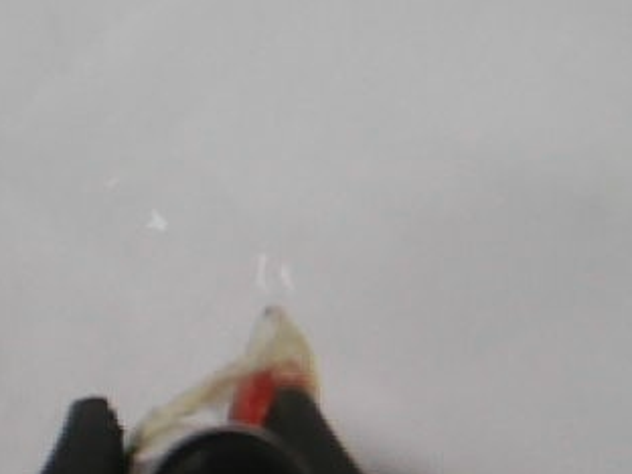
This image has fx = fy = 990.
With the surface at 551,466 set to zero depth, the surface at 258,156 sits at 3.8 centimetres.
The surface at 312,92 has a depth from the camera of 23.2 centimetres.
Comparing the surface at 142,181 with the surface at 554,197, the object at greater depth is the surface at 142,181.
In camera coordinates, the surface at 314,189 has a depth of 23.1 centimetres.
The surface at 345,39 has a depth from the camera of 22.8 centimetres.
